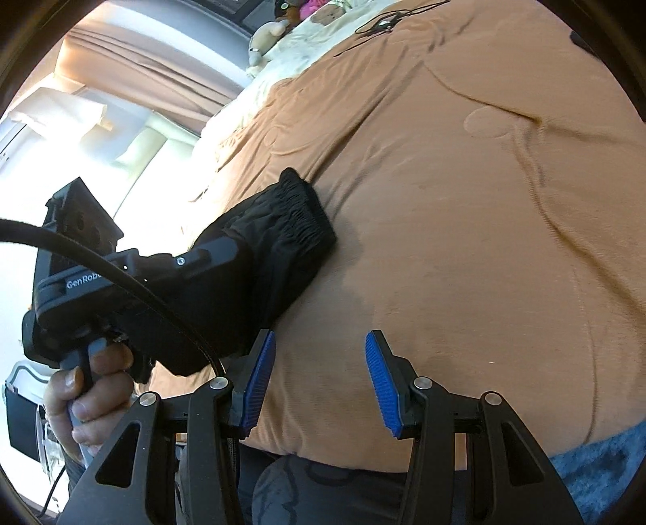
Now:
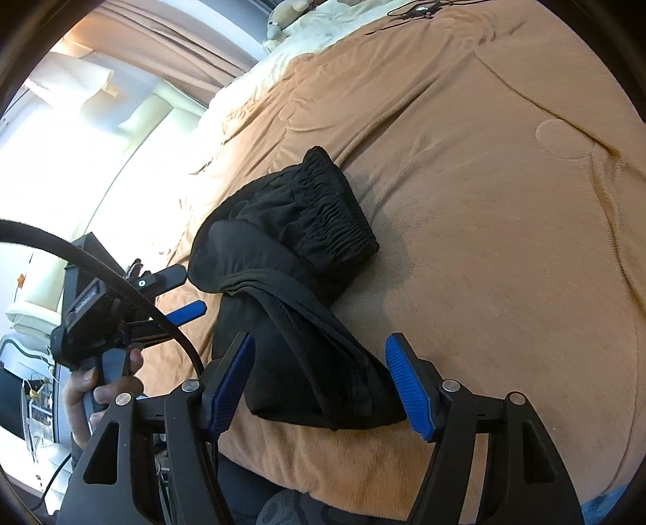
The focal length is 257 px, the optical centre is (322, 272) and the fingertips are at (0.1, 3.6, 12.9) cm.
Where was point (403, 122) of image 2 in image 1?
[359, 135]
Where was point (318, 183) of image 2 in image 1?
[290, 196]
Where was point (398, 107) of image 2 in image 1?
[356, 122]
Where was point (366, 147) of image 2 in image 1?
[330, 162]
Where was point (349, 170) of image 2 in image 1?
[317, 184]
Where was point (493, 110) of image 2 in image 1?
[432, 111]
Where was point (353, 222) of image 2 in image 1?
[313, 220]
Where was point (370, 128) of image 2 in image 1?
[333, 144]
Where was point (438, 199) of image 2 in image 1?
[384, 194]
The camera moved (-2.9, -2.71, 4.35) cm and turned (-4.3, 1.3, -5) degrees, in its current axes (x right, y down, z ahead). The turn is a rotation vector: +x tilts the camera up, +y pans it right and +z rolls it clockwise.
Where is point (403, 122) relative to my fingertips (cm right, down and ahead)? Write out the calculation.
In image 1: (359, 135)
Lens distortion: too large to triangulate
Depth ≈ 22.9 cm
Right of the camera ≈ 8.6 cm
Down from the camera ≈ -15.9 cm
From the fingertips = (right, down, depth) − fingertips = (8.6, -15.9, 22.9) − (0.1, 3.6, 12.9) = (8.5, -19.5, 10.0) cm
Between the fingers? no
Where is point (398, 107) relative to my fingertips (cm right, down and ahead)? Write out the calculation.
In image 1: (356, 122)
Lens distortion: too large to triangulate
Depth ≈ 23.9 cm
Right of the camera ≈ 8.7 cm
Down from the camera ≈ -18.9 cm
From the fingertips = (right, down, depth) − fingertips = (8.7, -18.9, 23.9) − (0.1, 3.6, 12.9) = (8.6, -22.5, 11.0) cm
Between the fingers? no
